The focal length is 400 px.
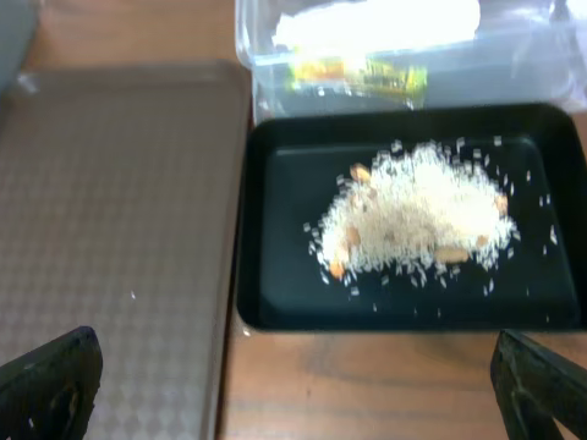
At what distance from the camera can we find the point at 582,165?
0.305 meters

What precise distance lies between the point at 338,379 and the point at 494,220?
0.185 metres

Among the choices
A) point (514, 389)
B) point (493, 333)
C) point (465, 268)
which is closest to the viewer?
point (514, 389)

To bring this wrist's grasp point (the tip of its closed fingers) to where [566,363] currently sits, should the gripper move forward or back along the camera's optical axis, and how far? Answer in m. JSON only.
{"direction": "back", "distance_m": 0.018}

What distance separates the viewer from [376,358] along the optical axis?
311mm

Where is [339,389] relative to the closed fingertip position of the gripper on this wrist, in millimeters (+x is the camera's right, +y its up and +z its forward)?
(36, -96, 211)

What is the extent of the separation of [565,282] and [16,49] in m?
0.633

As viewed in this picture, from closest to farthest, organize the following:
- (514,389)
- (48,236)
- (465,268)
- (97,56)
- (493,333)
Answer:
(514,389) → (493,333) → (465,268) → (48,236) → (97,56)

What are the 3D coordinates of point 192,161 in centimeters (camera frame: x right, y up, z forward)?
(-10.1, 5.8, 39.5)

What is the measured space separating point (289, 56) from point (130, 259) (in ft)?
0.743

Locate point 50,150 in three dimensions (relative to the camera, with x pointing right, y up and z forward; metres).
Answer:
(-0.261, 0.074, 0.421)

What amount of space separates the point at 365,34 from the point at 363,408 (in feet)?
1.120

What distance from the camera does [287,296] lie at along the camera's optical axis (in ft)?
1.096

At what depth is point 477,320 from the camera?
309 millimetres

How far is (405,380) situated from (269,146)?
233 millimetres

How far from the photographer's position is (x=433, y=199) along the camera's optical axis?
34.6 centimetres

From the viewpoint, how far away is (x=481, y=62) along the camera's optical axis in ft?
1.006

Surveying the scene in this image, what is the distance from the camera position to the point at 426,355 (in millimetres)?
307

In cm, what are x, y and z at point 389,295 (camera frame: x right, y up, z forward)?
(7.8, -6.1, 32.4)

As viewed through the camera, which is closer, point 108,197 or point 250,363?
point 250,363

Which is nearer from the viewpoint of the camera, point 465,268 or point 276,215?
point 465,268

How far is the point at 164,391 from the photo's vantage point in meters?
0.317

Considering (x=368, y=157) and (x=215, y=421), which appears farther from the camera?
(x=368, y=157)

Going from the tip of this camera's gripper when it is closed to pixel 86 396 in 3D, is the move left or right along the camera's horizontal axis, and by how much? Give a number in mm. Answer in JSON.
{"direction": "left", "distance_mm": 47}

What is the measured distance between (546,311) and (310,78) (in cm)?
28.7

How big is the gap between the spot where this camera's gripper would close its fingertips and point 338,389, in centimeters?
23.5

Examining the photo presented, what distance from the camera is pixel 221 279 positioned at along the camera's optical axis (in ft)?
1.133
